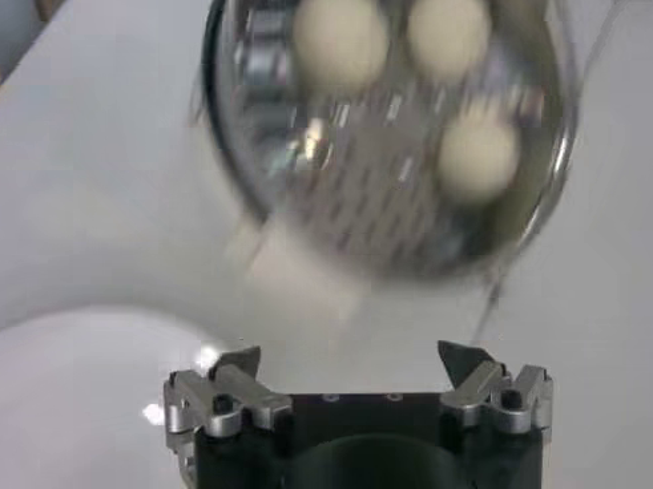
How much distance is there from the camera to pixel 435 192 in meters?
0.388

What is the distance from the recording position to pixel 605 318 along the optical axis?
1.578ft

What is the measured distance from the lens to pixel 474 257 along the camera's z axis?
347 millimetres

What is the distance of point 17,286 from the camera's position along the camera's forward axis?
38.0 cm

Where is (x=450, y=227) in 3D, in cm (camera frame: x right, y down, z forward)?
(11.0, -1.5, 38.8)

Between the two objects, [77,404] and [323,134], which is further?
[77,404]

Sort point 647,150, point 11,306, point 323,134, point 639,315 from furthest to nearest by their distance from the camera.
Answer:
point 647,150 > point 639,315 > point 11,306 > point 323,134

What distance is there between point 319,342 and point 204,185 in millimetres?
214

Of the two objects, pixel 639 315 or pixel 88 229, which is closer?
pixel 88 229

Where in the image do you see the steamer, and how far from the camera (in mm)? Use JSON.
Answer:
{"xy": [342, 173], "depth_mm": 351}

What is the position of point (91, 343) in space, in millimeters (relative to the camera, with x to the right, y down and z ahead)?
(-211, 89, 391)

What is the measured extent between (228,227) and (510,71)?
1.019 ft

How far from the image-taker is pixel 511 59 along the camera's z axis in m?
0.398

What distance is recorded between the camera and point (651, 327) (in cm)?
44.2

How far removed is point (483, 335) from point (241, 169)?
17.45 inches

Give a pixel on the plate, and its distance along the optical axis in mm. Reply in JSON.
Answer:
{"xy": [36, 397], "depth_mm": 377}

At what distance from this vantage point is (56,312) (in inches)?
14.48

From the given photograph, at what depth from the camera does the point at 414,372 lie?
55.4 centimetres

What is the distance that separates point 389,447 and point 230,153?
0.214 meters
